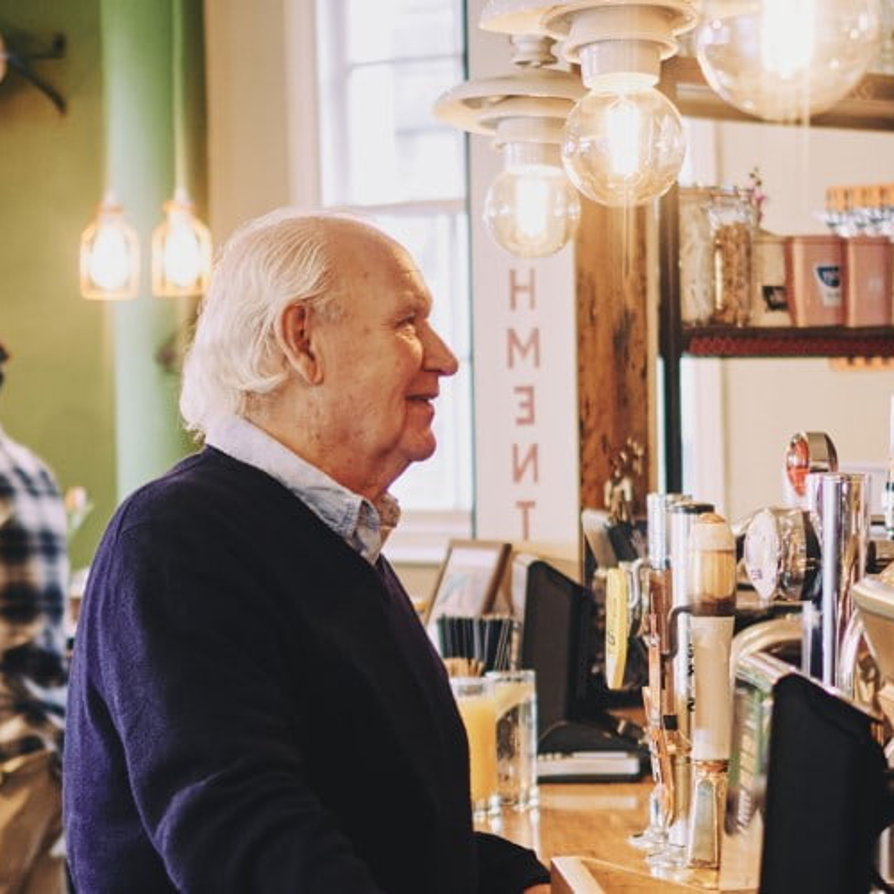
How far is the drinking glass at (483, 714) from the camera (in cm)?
279.5
